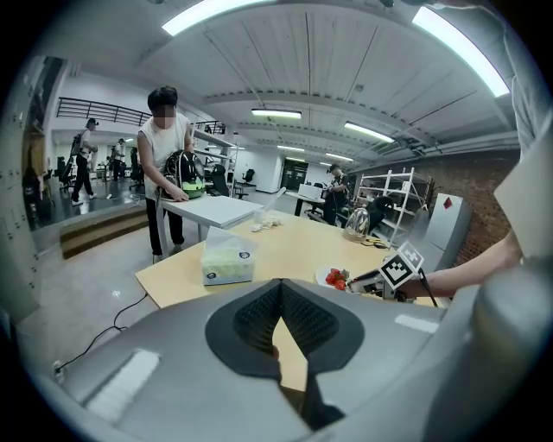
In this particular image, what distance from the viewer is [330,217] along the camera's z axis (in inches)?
97.00

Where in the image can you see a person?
(164, 136)

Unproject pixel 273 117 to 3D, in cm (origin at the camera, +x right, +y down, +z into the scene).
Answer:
(-15.1, -300.7, 336.8)

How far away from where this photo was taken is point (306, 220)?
39.43 inches

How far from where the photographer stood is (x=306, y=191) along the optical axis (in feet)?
9.090

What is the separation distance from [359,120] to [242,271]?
12.412ft

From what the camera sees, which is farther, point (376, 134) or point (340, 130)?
point (340, 130)

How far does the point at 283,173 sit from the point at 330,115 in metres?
3.038

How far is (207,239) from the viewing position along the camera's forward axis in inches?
10.92

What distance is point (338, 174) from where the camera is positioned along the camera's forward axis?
92.38 inches

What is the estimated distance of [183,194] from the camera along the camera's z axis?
2.743ft

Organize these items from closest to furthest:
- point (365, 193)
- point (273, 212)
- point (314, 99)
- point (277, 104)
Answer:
1. point (273, 212)
2. point (314, 99)
3. point (277, 104)
4. point (365, 193)

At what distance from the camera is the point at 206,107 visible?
262.1 cm

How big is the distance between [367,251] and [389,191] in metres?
3.474

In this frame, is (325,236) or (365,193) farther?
(365,193)

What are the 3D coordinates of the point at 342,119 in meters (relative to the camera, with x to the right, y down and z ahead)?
(1.595, -2.444, 2.604)

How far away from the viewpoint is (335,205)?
2337 mm

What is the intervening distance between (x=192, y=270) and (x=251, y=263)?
178 millimetres
